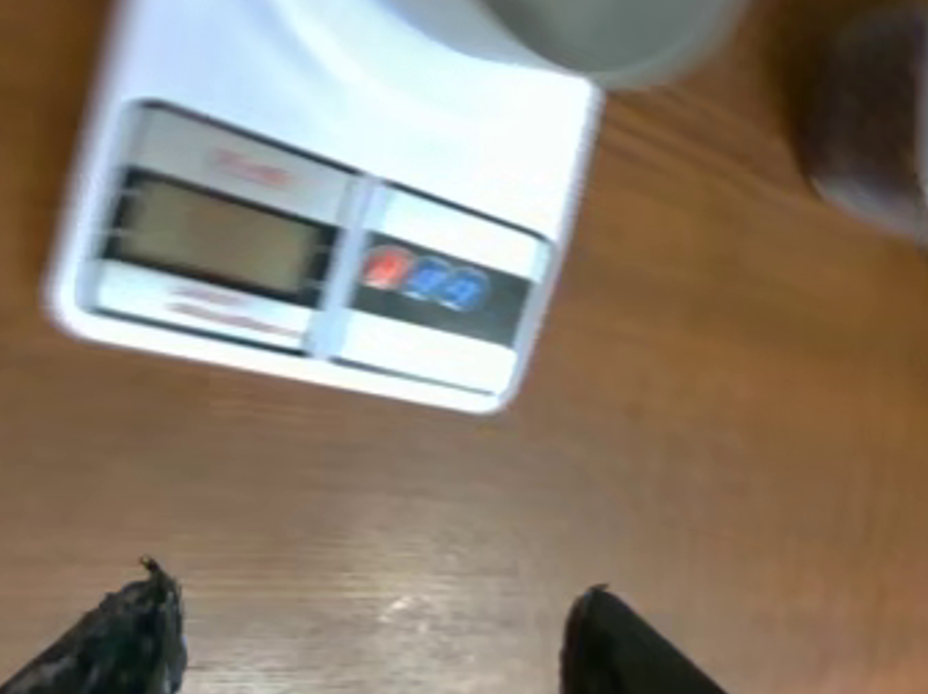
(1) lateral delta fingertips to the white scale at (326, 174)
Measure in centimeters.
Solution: left by 1.7 cm
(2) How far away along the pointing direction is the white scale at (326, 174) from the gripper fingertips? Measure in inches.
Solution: 6.7 in
